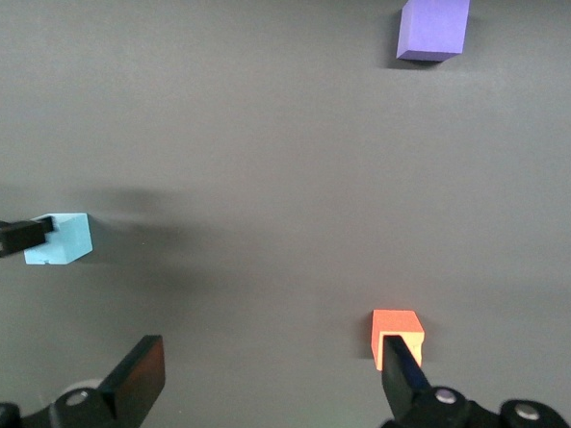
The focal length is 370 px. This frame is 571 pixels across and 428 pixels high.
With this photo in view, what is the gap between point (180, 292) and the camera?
578 mm

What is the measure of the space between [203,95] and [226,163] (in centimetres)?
9.7

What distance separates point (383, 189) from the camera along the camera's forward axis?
0.519 meters

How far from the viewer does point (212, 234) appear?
552 mm

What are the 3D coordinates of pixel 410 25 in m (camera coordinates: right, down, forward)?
(0.142, -0.214, 0.418)

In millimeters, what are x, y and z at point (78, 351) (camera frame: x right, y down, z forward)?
(-344, 229, 616)

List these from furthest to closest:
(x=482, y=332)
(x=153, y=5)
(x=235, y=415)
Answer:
(x=235, y=415)
(x=482, y=332)
(x=153, y=5)

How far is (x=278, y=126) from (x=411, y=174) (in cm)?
19.4

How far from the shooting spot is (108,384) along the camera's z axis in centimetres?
11.7

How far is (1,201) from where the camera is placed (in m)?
0.564

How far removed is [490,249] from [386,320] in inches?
7.13

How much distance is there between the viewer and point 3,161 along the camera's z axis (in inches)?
21.60

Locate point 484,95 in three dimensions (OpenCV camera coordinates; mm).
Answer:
(261, -155, 481)

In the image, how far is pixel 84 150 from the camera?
21.12 inches

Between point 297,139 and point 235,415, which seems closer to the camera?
point 297,139

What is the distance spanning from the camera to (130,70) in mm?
506

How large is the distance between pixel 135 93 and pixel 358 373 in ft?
1.758

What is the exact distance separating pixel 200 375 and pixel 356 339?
26.2 cm

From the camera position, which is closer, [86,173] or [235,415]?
[86,173]

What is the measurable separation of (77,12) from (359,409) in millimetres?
718

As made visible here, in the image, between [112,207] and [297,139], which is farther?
[112,207]

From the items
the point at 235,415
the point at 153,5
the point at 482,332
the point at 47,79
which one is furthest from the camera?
the point at 235,415

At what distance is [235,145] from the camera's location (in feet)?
1.703
